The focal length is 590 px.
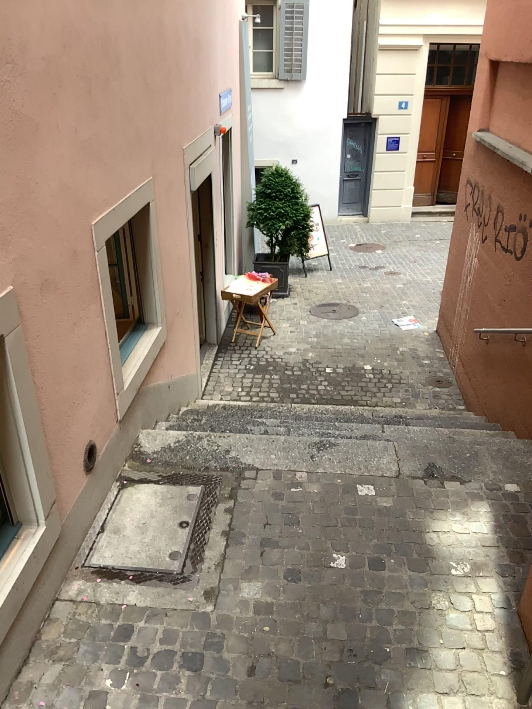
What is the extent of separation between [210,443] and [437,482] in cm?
147

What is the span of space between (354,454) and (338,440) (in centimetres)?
19

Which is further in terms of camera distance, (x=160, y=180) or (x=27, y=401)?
(x=160, y=180)

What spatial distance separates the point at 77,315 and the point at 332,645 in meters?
1.90

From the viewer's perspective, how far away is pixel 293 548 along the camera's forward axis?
307 centimetres

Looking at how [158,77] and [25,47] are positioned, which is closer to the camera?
[25,47]

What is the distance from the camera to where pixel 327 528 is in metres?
3.20

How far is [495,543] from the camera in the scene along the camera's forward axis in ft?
10.1

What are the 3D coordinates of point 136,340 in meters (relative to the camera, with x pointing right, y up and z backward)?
(-0.86, 0.04, -3.95)

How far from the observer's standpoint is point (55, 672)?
7.89 feet

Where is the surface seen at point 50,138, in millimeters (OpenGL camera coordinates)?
(-905, 877, -2488)

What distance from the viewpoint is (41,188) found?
7.95ft

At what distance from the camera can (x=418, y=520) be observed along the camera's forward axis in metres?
3.25

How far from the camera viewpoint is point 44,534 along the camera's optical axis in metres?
2.64

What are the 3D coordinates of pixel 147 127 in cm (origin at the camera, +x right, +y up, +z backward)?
(-79, 146, -394)

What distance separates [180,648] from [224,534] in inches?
28.4

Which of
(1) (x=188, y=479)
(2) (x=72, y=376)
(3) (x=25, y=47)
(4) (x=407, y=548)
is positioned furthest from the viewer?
(1) (x=188, y=479)

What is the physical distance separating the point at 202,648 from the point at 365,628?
2.36 ft

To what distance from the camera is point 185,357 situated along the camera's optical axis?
481 centimetres

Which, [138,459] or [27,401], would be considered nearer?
[27,401]

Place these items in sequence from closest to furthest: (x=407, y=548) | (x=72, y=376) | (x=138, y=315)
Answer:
(x=72, y=376) < (x=407, y=548) < (x=138, y=315)

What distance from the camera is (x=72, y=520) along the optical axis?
2990 millimetres

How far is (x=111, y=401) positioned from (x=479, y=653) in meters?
2.26
